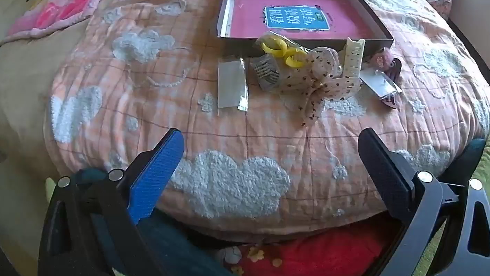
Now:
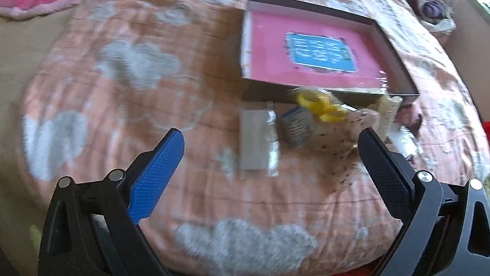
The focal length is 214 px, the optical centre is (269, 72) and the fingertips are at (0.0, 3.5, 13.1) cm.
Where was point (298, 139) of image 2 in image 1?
[266, 81]
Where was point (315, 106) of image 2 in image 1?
[277, 52]
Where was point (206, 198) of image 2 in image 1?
[189, 133]
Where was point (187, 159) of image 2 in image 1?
[176, 105]
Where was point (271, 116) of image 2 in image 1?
[241, 63]
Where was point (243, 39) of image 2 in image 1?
[221, 14]
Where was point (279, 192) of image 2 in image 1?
[251, 127]
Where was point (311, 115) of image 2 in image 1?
[275, 60]
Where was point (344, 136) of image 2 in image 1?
[307, 74]
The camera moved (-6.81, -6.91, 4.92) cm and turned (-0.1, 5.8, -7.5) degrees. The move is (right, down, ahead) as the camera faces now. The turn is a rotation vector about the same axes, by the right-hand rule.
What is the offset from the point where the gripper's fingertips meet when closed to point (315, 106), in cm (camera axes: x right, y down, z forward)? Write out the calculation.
Match in image 1: (277, 52)
Lens distortion: small
With the camera's turn undone = (277, 52) rotated by (0.1, -5.8, 7.5) degrees = (258, 51)
Parallax in x = 258 - 315 = -57 px
Pixels from centre = 258 - 269 = -11 px
Depth = (focal length * move right - pixels from centre * move ahead) / parallax = (214 * (-6.81) - (-11) * 4.92) / (-57) = (-1457.34 - (-54.12)) / (-57) = -1403.22 / (-57) = 24.6 cm
Right of the camera: about 5.4 cm
Down from the camera: about 4.1 cm
Offset = (right, down, depth) - fingertips = (5.4, 4.1, 24.6) - (0.0, 3.5, 13.1) = (5.4, 0.6, 11.5) cm
Between the fingers? no
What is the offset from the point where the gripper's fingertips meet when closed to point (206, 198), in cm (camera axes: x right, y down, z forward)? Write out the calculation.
Match in image 1: (189, 133)
Lens distortion: too large to triangulate
Depth: about 18.7 cm
Right of the camera: about -6.6 cm
Down from the camera: about 13.0 cm
Offset = (right, down, depth) - fingertips = (-6.6, 13.0, 18.7) - (0.0, 3.5, 13.1) = (-6.6, 9.5, 5.6) cm
Between the fingers? no
